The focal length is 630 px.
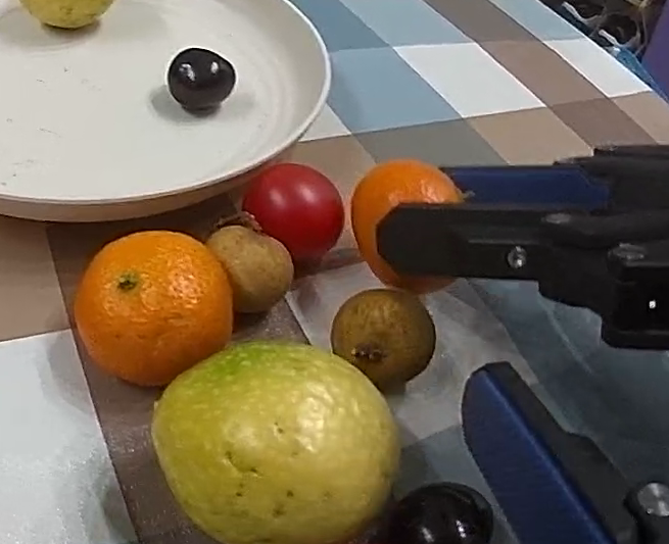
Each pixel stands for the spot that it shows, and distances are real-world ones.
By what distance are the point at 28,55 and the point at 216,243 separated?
16.7 centimetres

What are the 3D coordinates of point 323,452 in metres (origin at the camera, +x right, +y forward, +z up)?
(-0.001, 0.137, -0.040)

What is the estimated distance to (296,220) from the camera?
209 millimetres

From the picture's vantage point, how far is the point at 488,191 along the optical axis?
215mm

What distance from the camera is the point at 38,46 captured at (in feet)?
0.912

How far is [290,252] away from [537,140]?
195 millimetres

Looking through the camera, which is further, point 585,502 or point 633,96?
point 633,96

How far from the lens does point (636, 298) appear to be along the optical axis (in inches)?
6.25

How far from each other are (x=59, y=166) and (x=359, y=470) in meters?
0.169

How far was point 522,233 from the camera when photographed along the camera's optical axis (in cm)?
17.0

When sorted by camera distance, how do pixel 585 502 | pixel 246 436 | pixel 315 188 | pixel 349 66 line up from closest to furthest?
pixel 585 502 < pixel 246 436 < pixel 315 188 < pixel 349 66

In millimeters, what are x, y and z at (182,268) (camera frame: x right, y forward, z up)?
(-41, 169, 1)

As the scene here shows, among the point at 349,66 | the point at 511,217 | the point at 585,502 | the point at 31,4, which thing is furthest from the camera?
the point at 349,66

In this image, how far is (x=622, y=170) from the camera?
19.5cm

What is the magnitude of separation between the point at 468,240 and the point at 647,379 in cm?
12.8

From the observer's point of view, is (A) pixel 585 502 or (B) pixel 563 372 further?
(B) pixel 563 372

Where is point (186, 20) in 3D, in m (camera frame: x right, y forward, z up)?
(-0.080, 0.321, 0.139)

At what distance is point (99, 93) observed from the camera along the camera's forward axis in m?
0.266

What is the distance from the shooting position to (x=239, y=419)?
0.139 metres

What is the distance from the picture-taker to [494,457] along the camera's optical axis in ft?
0.345

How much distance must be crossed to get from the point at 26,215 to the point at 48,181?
0.041 meters

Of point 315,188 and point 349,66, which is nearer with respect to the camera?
point 315,188

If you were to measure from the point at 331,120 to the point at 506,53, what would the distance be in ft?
0.590
